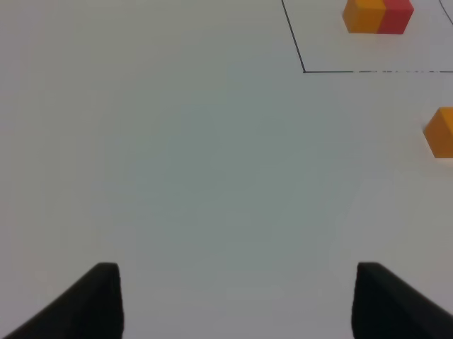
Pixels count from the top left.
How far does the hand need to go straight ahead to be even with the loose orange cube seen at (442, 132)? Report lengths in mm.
For the fingertips to be even with the loose orange cube seen at (442, 132), the arm must advance 258 millimetres.
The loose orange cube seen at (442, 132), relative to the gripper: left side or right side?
To grasp the loose orange cube seen at (442, 132), the jaws have to slide right.
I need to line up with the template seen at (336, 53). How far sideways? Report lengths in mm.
The left-right offset of the template seen at (336, 53) with respect to the end effector is 114 millimetres to the right.
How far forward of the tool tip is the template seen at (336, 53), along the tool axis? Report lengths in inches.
The template seen at (336, 53) lies ahead of the gripper tips, along the gripper axis, by 15.0 inches.
